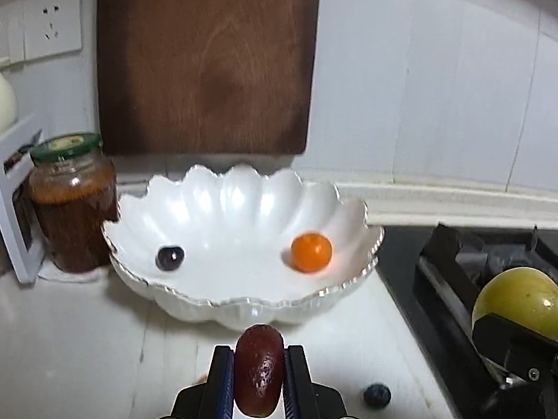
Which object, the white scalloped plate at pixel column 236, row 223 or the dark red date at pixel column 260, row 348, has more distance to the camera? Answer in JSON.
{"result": "white scalloped plate"}
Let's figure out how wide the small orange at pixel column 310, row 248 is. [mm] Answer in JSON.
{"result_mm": 43}
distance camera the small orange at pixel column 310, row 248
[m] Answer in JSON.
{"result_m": 0.385}
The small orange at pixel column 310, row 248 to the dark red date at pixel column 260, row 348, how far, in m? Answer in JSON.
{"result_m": 0.277}
